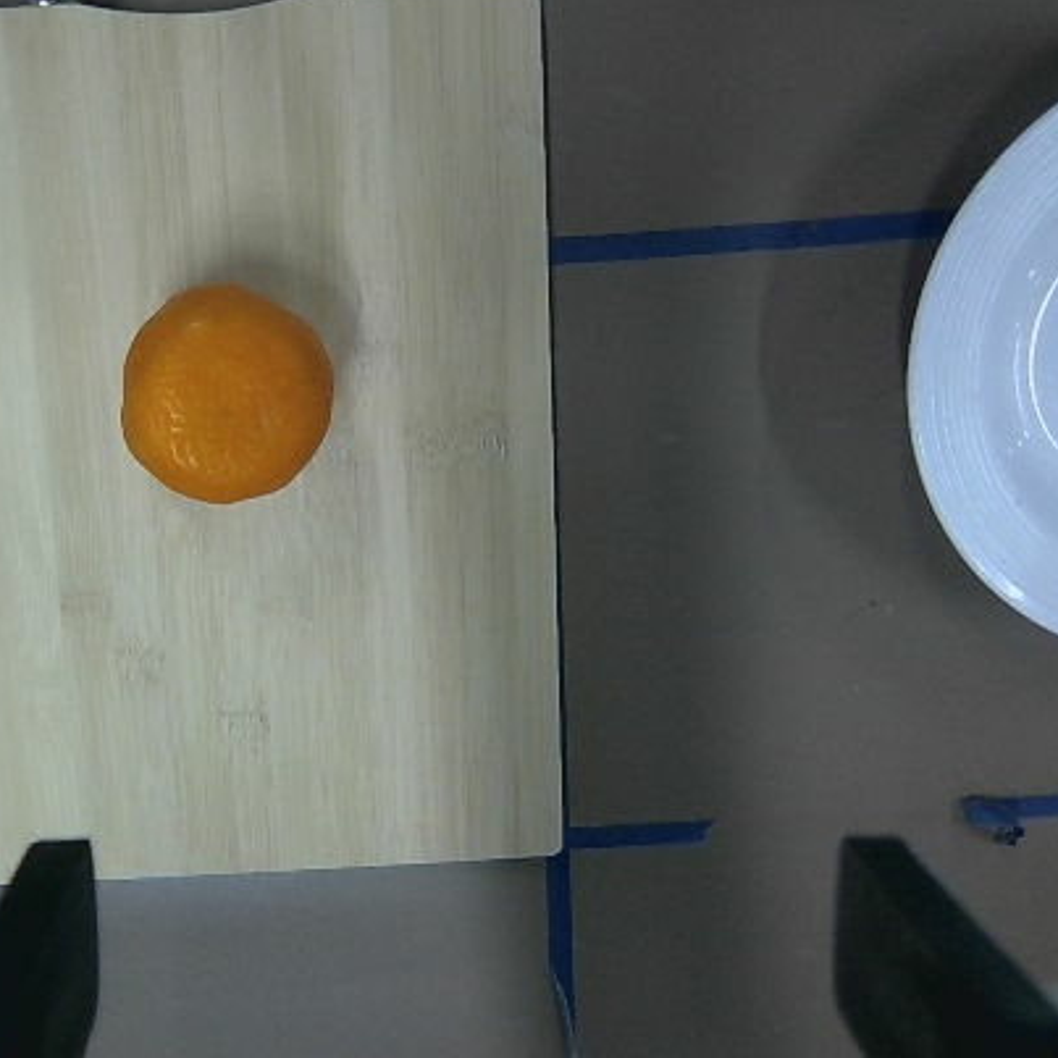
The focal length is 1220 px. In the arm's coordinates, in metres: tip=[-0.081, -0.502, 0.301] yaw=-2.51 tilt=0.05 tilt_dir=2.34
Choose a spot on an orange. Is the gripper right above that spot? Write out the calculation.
Orange: at (229, 374)
Where the gripper would land: (394, 457)
Gap right in the image ≈ -0.053 m
Gap up in the image ≈ 0.040 m
Image right, in the arm's axes = (cos(yaw), sin(yaw)) = (cos(-2.51), sin(-2.51)) = (-0.807, -0.590)
Image up, in the arm's axes = (-sin(yaw), cos(yaw)) = (0.590, -0.807)
Move = gap right * image right + gap up * image up = -0.053 * (-0.807, -0.590) + 0.040 * (0.590, -0.807) = (0.066, -0.001) m
New position = tip + move = (-0.081, -0.502) + (0.066, -0.001) = (-0.015, -0.503) m
Length of the move = sqrt(0.066^2 + (-0.001)^2) = 0.066 m
Lined up (within 0.02 m)? 0.066 >= 0.02, so no
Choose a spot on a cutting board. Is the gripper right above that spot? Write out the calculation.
Cutting board: at (297, 678)
Where the gripper would land: (394, 457)
Gap right in the image ≈ -0.039 m
Gap up in the image ≈ -0.088 m
Image right, in the arm's axes = (cos(yaw), sin(yaw)) = (cos(-2.51), sin(-2.51)) = (-0.807, -0.590)
Image up, in the arm's axes = (-sin(yaw), cos(yaw)) = (0.590, -0.807)
Move = gap right * image right + gap up * image up = -0.039 * (-0.807, -0.590) + (-0.088) * (0.590, -0.807) = (-0.020, 0.094) m
New position = tip + move = (-0.081, -0.502) + (-0.020, 0.094) = (-0.101, -0.408) m
Length of the move = sqrt((-0.020)^2 + 0.094^2) = 0.096 m
Lined up (within 0.02 m)? 0.096 >= 0.02, so no
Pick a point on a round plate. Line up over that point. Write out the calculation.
Round plate: at (1051, 355)
Where the gripper would land: (394, 457)
Gap right in the image ≈ 0.242 m
Gap up in the image ≈ 0.035 m
Image right, in the arm's axes = (cos(yaw), sin(yaw)) = (cos(-2.51), sin(-2.51)) = (-0.807, -0.590)
Image up, in the arm's axes = (-sin(yaw), cos(yaw)) = (0.590, -0.807)
Move = gap right * image right + gap up * image up = 0.242 * (-0.807, -0.590) + 0.035 * (0.590, -0.807) = (-0.175, -0.171) m
New position = tip + move = (-0.081, -0.502) + (-0.175, -0.171) = (-0.256, -0.673) m
Length of the move = sqrt((-0.175)^2 + (-0.171)^2) = 0.245 m
Lined up already (within 0.02 m)? 0.245 >= 0.02, so no
